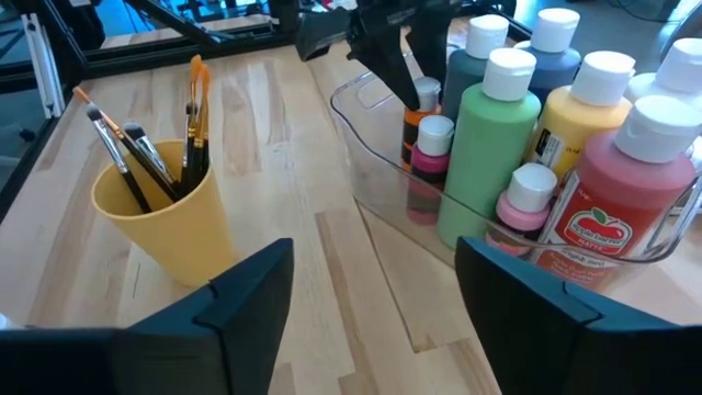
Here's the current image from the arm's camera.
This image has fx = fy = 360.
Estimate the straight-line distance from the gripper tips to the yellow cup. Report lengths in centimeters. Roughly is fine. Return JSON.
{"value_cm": 19}
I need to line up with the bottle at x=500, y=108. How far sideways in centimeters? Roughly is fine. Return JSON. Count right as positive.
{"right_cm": 8}
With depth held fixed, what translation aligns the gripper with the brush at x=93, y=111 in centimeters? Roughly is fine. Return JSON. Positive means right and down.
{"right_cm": -19, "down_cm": -2}
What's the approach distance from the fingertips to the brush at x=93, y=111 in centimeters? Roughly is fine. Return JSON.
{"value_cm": 15}
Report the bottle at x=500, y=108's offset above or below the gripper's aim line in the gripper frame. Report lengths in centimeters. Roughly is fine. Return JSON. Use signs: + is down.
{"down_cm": -3}
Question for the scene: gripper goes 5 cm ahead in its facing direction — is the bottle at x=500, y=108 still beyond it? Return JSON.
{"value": true}
